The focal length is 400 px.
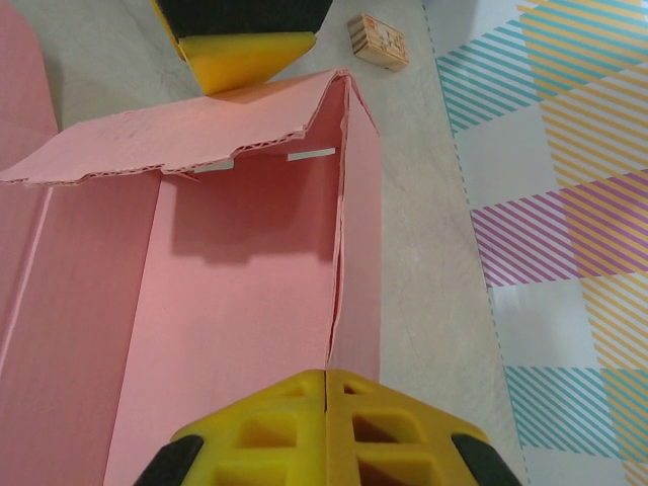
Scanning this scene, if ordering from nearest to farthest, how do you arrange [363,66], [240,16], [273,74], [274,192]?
[240,16]
[273,74]
[274,192]
[363,66]

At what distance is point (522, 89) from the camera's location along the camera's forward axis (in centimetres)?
38.6

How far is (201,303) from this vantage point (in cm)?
14.5

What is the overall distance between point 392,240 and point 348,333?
0.700 ft

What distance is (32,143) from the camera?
0.138 m

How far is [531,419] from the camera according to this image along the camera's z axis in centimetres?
41.6

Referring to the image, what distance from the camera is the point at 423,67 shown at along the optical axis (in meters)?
0.391

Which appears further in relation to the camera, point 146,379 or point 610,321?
point 610,321

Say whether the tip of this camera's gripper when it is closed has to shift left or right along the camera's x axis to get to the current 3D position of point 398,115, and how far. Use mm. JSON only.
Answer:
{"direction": "right", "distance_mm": 66}

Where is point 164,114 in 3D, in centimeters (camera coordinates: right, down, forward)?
(-4.5, -3.7, 11.4)

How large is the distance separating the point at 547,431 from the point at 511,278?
6.37 inches

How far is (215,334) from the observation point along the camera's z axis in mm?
139

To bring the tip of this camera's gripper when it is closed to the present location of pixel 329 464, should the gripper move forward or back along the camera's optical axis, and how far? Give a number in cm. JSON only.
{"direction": "back", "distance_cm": 3.6}

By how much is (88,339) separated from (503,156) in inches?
15.73

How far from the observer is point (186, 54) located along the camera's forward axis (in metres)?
0.090

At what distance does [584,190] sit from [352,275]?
14.05 inches

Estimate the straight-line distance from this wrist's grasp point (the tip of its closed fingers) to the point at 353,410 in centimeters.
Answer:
2.3

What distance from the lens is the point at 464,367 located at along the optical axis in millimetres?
348

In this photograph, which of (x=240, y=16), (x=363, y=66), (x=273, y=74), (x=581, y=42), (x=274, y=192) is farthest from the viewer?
(x=581, y=42)

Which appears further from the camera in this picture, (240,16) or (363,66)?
(363,66)

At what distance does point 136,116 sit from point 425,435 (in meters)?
0.116

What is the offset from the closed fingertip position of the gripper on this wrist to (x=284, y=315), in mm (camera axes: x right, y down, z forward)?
(-13, -12, 38)

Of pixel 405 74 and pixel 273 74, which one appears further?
pixel 405 74

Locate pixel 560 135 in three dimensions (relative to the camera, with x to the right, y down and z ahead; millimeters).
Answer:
(226, -103, 370)

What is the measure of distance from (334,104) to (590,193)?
0.347 meters

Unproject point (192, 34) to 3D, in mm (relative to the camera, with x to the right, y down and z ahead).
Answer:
(-28, -47, 89)

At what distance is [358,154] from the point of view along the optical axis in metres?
0.112
